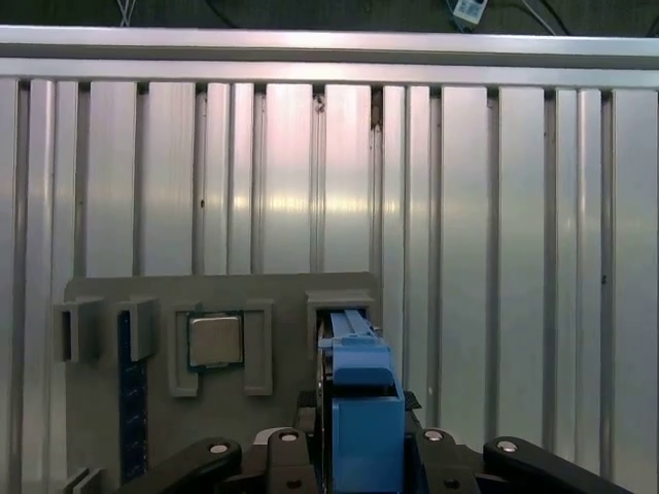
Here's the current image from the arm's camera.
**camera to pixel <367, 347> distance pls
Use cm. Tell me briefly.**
The distance from the camera to pixel <367, 347> is 13.2 cm.

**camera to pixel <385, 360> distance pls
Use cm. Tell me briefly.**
The distance from the camera to pixel <385, 360> is 12.6 cm.

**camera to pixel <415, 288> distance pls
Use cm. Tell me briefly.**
The distance from the camera to pixel <415, 288> is 27.7 cm.

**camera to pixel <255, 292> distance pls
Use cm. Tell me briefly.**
The distance from the camera to pixel <255, 292> is 26.5 cm.

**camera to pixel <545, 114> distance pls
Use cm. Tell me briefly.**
The distance from the camera to pixel <545, 114> is 28.5 cm.

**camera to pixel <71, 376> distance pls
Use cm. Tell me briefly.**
The distance from the camera to pixel <71, 376> is 26.3 cm.

